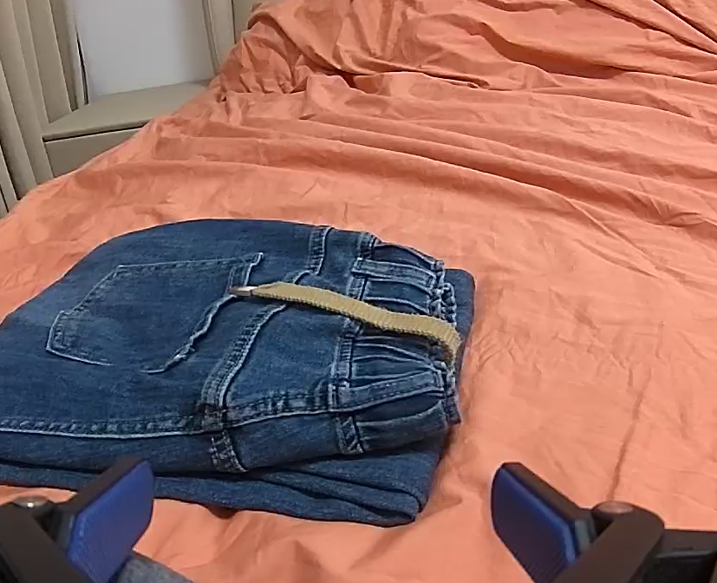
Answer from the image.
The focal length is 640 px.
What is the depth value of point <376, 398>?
Point <376, 398> sits about 30.3 cm away.
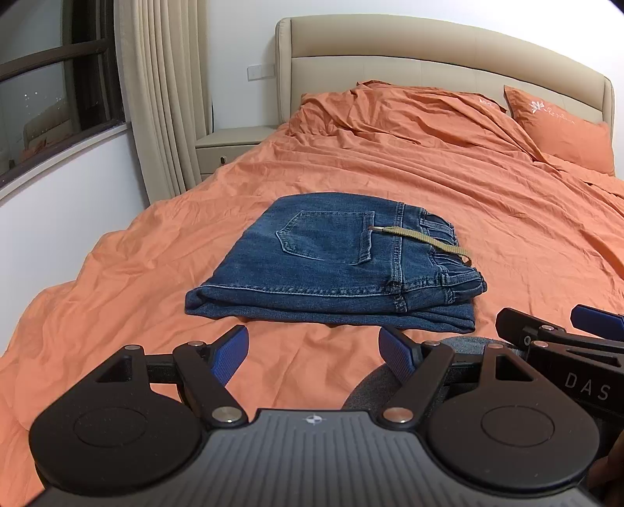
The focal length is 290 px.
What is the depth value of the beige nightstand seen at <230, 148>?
The beige nightstand seen at <230, 148> sits about 132.4 cm away.
